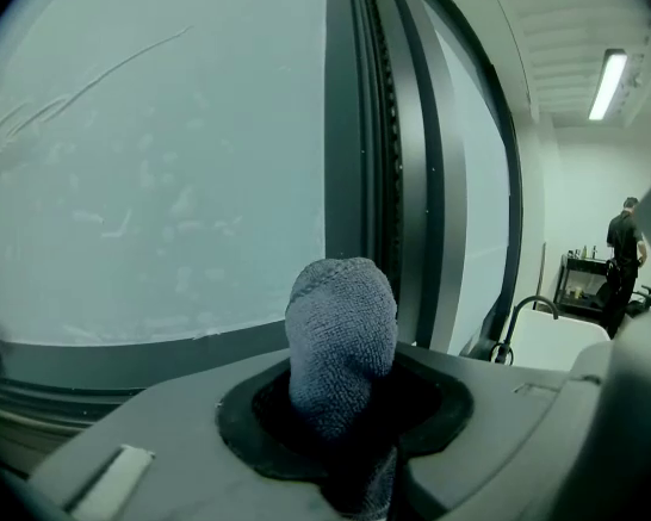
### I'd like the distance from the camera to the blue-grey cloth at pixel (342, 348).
From the lens, the blue-grey cloth at pixel (342, 348) is about 6.3 centimetres away.

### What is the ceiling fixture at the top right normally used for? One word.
Lighting

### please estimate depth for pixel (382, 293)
Pixel (382, 293) appears at a camera distance of 7.1 centimetres.

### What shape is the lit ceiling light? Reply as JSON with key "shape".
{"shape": "long rectangle"}

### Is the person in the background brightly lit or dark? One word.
Dark

